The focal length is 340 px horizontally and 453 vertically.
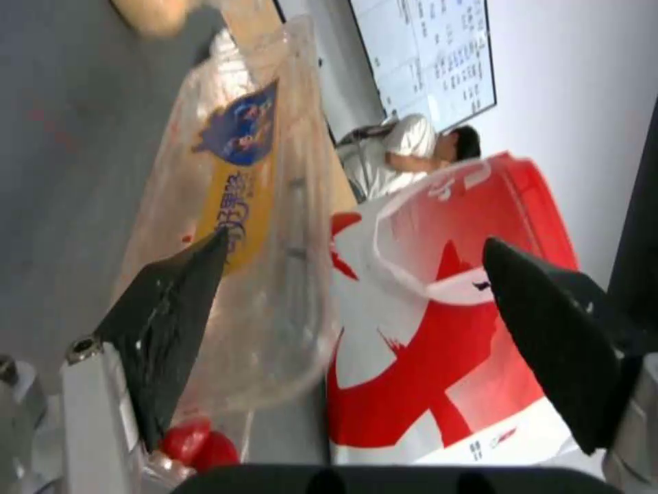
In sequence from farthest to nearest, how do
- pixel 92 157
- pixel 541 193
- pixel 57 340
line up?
pixel 541 193 → pixel 92 157 → pixel 57 340

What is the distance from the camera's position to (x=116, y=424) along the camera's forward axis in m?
0.062

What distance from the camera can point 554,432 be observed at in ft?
1.078

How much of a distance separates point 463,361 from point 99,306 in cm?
28.3

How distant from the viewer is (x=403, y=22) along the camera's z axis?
2607 mm

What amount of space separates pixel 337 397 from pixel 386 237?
0.483 ft

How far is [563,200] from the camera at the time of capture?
3278mm

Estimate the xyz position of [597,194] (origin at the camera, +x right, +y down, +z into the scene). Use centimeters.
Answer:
(265.4, -39.8, 324.0)

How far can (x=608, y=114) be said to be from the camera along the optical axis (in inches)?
110.44

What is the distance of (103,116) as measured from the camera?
0.675 feet

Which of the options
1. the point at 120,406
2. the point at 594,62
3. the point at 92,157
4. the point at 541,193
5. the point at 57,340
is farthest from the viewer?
the point at 594,62

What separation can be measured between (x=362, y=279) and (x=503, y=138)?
310.1 centimetres

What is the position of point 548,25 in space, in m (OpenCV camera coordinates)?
(1.654, -1.252, 2.466)

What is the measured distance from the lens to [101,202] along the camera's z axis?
0.191 metres

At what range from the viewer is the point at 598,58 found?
2.570 metres

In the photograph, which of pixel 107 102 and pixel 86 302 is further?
pixel 107 102

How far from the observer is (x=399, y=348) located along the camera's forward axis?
338mm

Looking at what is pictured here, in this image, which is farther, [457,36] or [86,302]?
[457,36]

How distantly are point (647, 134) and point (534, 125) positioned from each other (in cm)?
98.6

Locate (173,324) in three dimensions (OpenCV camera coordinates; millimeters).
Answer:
(-42, 15, 89)

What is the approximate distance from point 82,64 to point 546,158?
3.629 meters

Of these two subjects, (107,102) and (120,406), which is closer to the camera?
(120,406)

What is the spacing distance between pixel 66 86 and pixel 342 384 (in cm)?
30.9
